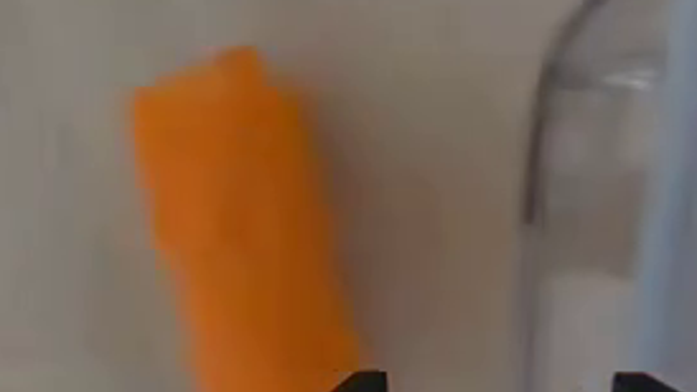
### Tell me the distance from the camera to the surface at column 657, row 110. (Unit: centimeters) Answer in JSON.
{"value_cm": 23.4}

### Tell me the distance from the camera to the surface at column 471, row 324. (Unit: centimeters) Answer in JSON.
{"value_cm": 24.7}

### Tell me the distance from the camera to the surface at column 476, row 276. (Unit: centimeters) Answer in JSON.
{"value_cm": 24.5}

### Tell me the distance from the camera to the surface at column 253, row 44. (Unit: centimeters) Answer in JSON.
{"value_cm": 25.0}

